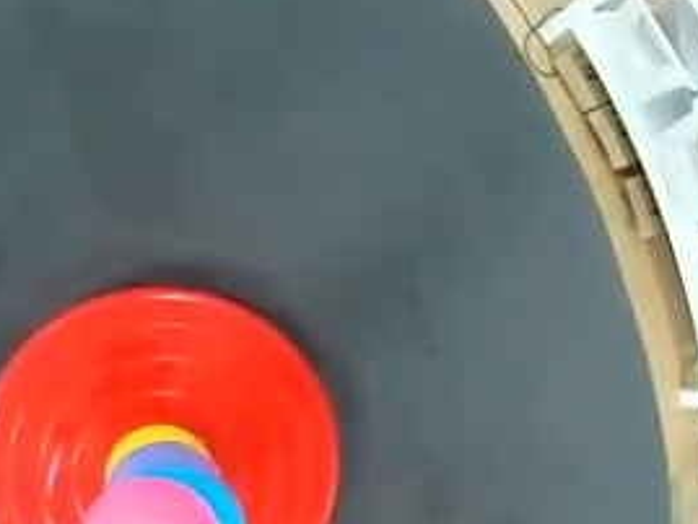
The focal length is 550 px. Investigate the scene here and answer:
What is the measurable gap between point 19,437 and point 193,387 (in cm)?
8.0

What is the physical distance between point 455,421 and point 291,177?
0.159m

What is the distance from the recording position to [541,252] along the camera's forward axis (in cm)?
34.4

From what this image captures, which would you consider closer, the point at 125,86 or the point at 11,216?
the point at 11,216

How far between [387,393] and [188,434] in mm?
112

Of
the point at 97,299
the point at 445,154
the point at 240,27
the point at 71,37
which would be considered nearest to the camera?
the point at 97,299

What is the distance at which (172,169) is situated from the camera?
26.5 cm

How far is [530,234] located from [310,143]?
0.494 feet

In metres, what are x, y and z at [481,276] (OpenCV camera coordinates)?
(0.079, 0.005, 0.321)

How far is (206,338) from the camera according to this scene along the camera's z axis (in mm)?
233

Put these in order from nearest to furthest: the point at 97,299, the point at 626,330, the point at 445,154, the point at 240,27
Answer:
the point at 97,299
the point at 240,27
the point at 445,154
the point at 626,330

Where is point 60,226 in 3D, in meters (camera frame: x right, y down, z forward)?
(-0.136, -0.021, 0.239)

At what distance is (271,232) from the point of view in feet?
0.909

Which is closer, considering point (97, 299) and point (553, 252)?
point (97, 299)

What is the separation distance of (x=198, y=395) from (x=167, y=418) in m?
0.017

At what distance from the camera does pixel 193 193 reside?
0.266m

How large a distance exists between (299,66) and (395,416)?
20.0cm

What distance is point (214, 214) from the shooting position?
0.268 metres

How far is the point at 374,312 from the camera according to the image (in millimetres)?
290

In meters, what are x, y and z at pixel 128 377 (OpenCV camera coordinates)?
(-0.093, 0.048, 0.216)

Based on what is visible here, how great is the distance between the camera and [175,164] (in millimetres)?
266

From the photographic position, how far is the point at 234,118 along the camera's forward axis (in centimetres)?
28.3

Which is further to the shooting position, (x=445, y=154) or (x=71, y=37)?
(x=445, y=154)
